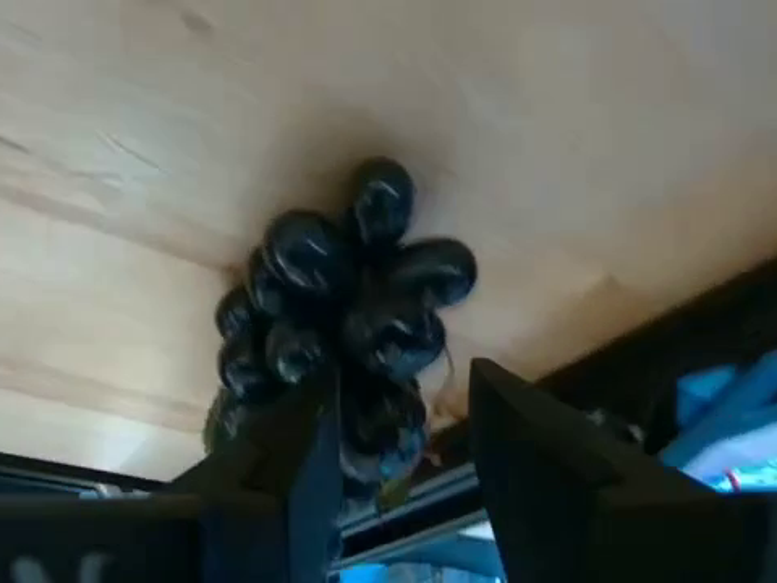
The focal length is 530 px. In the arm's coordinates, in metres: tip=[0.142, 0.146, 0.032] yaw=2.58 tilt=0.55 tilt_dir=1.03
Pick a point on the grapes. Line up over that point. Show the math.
Grapes: pixel (337, 339)
Spot straight below the gripper: (401, 367)
Error right in the picture ≈ -0.014 m
Error up in the picture ≈ 0.000 m
Picture right, in the arm's axes = (cos(yaw), sin(yaw)) = (cos(2.58), sin(2.58)) = (-0.846, 0.533)
Picture up, in the arm's axes = (-sin(yaw), cos(yaw)) = (-0.533, -0.846)
Move = error right × picture right + error up × picture up = -0.014 × (-0.846, 0.533) + 0.000 × (-0.533, -0.846) = (0.012, -0.007) m
Target = tip + move = (0.142, 0.146) + (0.012, -0.007) = (0.154, 0.139) m
Distance to move = √(0.012² + (-0.007)²) = 0.014 m
Lined up already (within 0.02 m)? 0.014 < 0.02, so yes
